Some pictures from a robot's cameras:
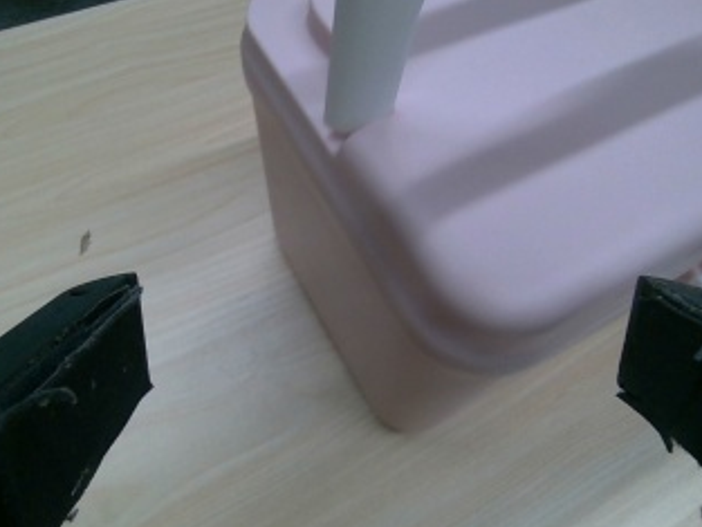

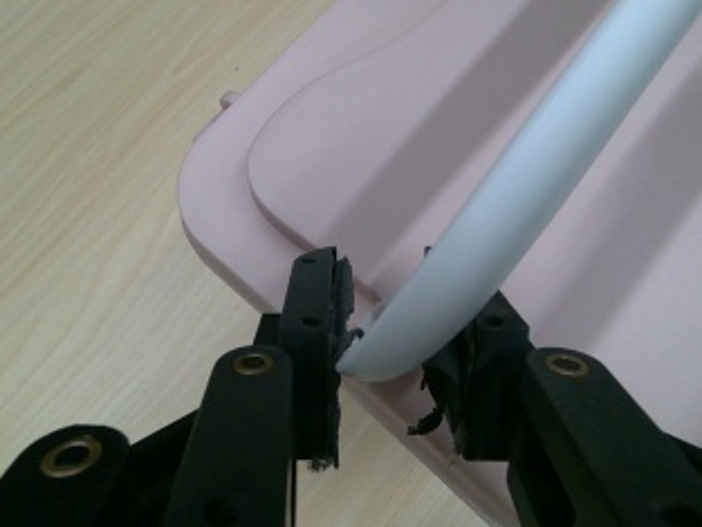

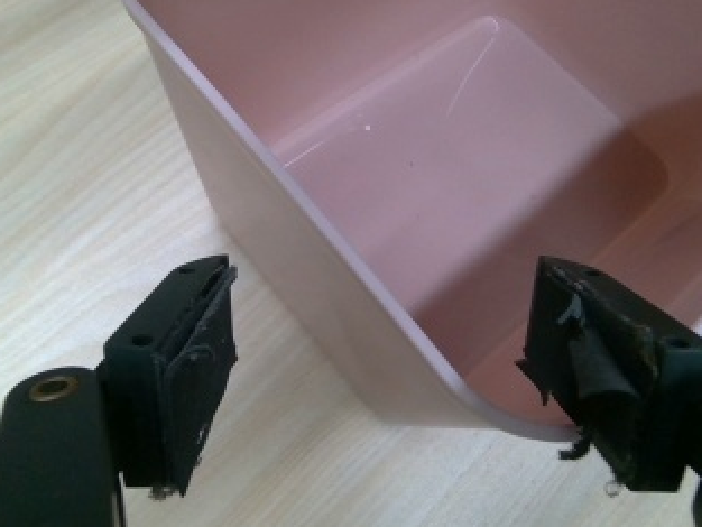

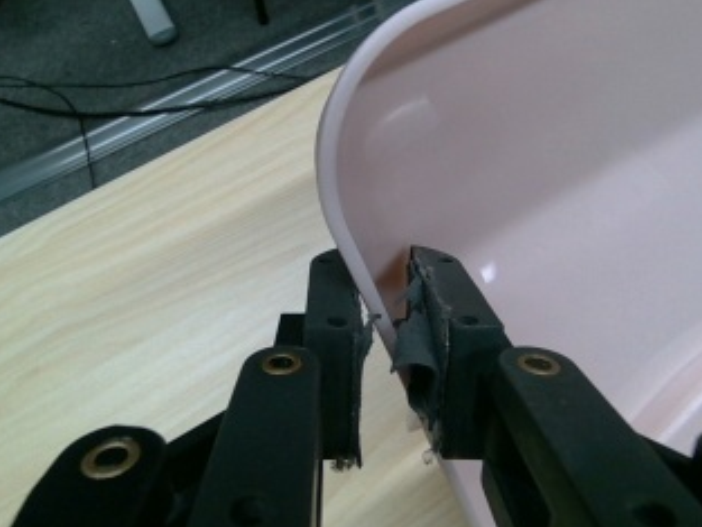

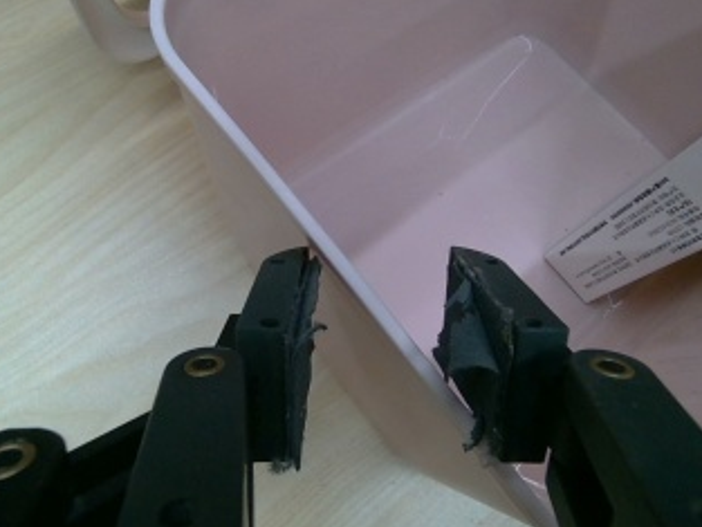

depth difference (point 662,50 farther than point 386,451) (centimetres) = 3
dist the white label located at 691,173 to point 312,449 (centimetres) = 17
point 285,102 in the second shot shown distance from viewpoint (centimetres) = 16
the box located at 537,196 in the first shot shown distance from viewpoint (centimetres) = 14
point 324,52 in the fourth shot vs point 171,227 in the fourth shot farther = point 324,52 in the fourth shot
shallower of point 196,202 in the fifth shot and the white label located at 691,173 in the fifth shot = white label located at 691,173 in the fifth shot
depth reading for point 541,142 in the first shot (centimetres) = 15
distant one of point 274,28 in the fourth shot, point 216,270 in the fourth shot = point 274,28 in the fourth shot
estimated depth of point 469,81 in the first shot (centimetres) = 16
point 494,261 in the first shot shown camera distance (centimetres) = 13
